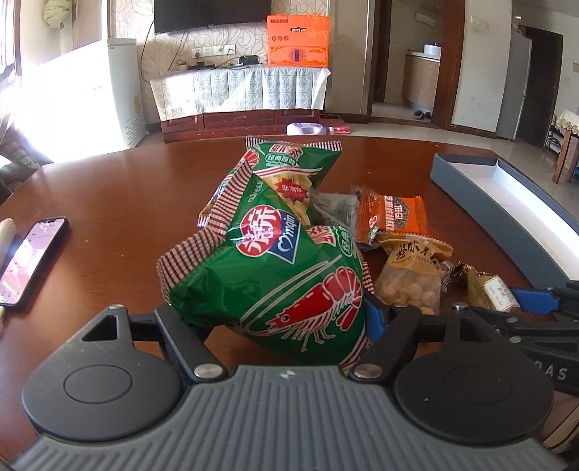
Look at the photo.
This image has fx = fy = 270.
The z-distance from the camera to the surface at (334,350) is 108 millimeters.
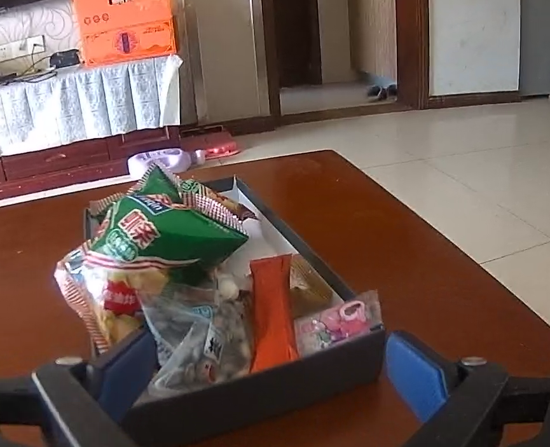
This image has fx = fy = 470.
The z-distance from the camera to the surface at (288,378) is 257 millimeters.
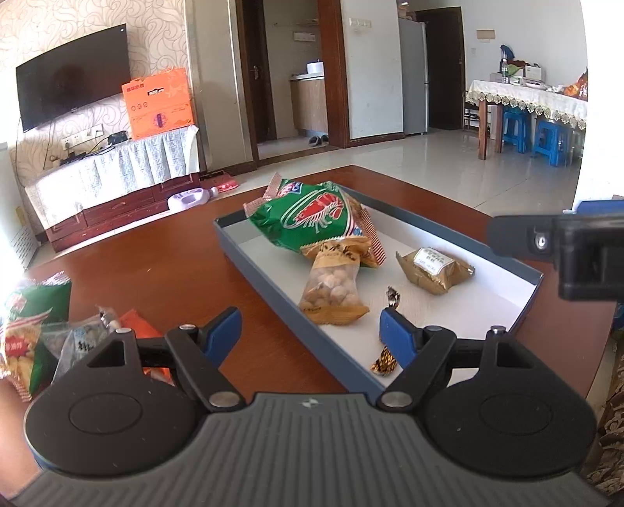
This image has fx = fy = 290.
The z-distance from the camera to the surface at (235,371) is 195 millimeters.
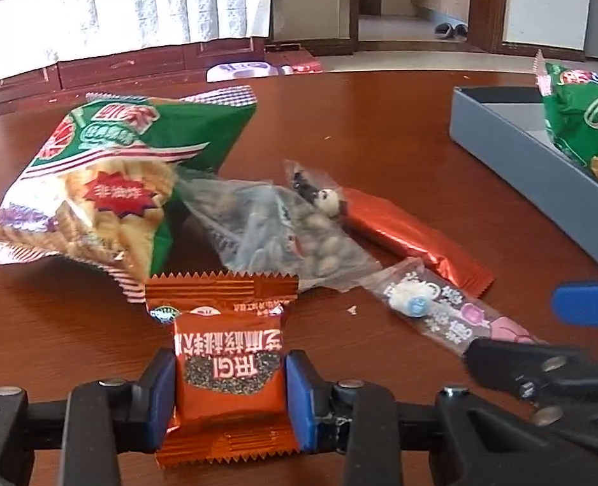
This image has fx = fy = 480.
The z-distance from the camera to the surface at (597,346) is 194 millimeters.
